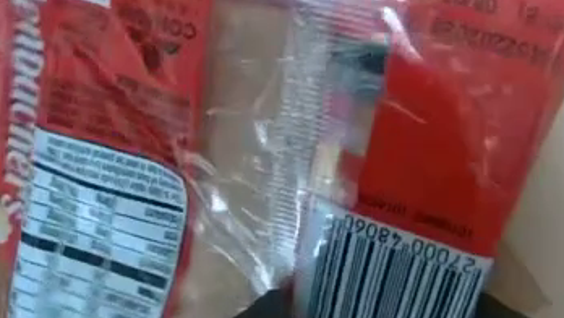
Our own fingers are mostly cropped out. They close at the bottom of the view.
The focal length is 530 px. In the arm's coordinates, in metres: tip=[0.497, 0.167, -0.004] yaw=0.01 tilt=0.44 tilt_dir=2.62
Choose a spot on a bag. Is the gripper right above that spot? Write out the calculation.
Bag: pixel (44, 154)
Where the gripper would land: (370, 312)
Error right in the image ~ -0.066 m
Error up in the image ~ 0.032 m
Image right, in the arm's axes = (cos(yaw), sin(yaw)) = (cos(0.01), sin(0.01)) = (1.000, 0.010)
Image up, in the arm's axes = (-sin(yaw), cos(yaw)) = (-0.010, 1.000)
Move = error right * image right + error up * image up = -0.066 * (1.000, 0.010) + 0.032 * (-0.010, 1.000) = (-0.066, 0.031) m
Target = tip + move = (0.497, 0.167) + (-0.066, 0.031) = (0.431, 0.198) m
Distance to move = sqrt((-0.066)**2 + 0.031**2) = 0.073 m
Lined up (within 0.02 m)? 0.073 >= 0.02, so no
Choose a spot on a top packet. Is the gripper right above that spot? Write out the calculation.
Top packet: pixel (409, 205)
Where the gripper would land: (370, 312)
Error right in the image ~ 0.012 m
Error up in the image ~ 0.024 m
Image right, in the arm's axes = (cos(yaw), sin(yaw)) = (cos(0.01), sin(0.01)) = (1.000, 0.010)
Image up, in the arm's axes = (-sin(yaw), cos(yaw)) = (-0.010, 1.000)
Move = error right * image right + error up * image up = 0.012 * (1.000, 0.010) + 0.024 * (-0.010, 1.000) = (0.012, 0.024) m
Target = tip + move = (0.497, 0.167) + (0.012, 0.024) = (0.509, 0.191) m
Distance to move = sqrt(0.012**2 + 0.024**2) = 0.027 m
Lined up (within 0.02 m)? 0.027 >= 0.02, so no
